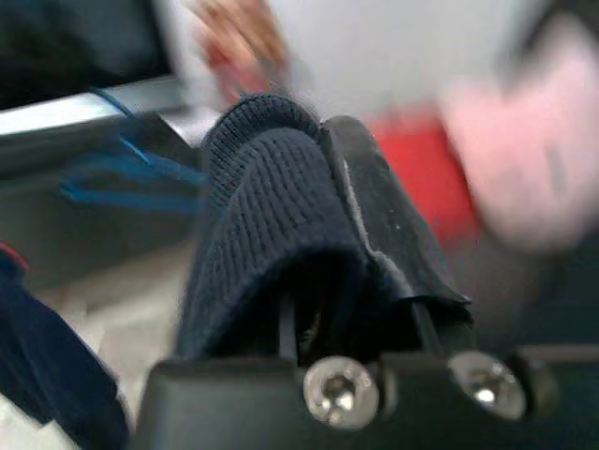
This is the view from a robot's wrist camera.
<question>So how far away from us is the surface at (342,246) in this picture? A rough figure will do.</question>
<answer>3 inches</answer>
<question>the surface at (532,362) vs the surface at (437,139), which is further away</question>
<answer>the surface at (437,139)</answer>
<question>I'd like the distance from the camera to the surface at (448,105). A rough figure will do.</question>
<answer>33 inches</answer>
<question>Which one is more distant from the lens: the surface at (521,103) or the surface at (562,416)?</question>
<answer>the surface at (521,103)</answer>
<question>Under 1 inch from the camera, the surface at (408,394)? Answer yes or no.</question>
<answer>no</answer>
